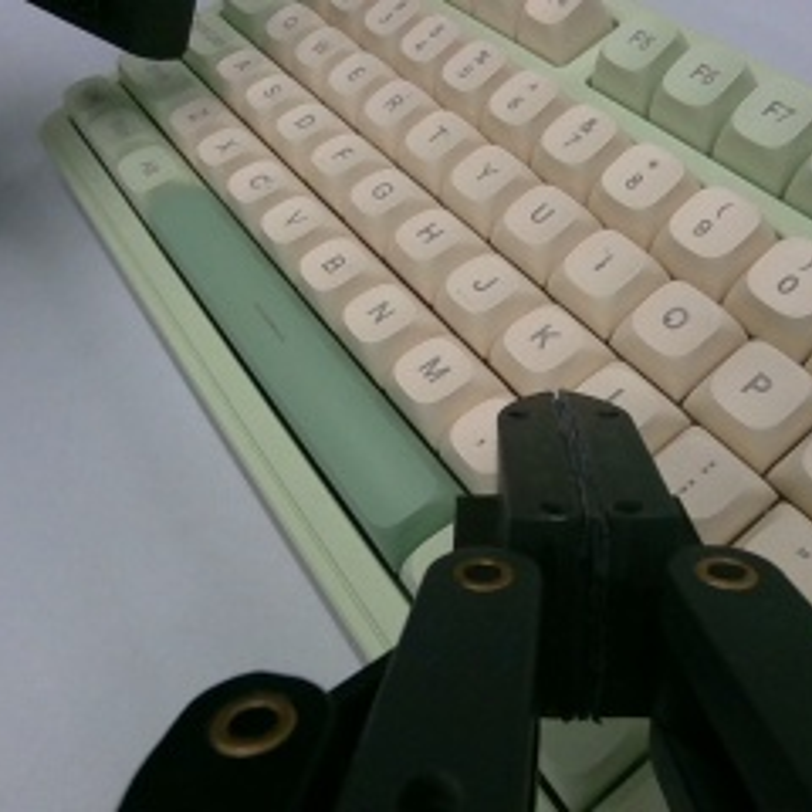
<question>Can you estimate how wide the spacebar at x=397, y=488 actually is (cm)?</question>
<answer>1.7 cm</answer>
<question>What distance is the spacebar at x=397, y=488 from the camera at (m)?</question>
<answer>0.127 m</answer>
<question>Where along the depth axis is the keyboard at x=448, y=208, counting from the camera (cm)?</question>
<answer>16.7 cm</answer>
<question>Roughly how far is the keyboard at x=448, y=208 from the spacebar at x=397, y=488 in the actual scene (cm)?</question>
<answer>7.1 cm</answer>
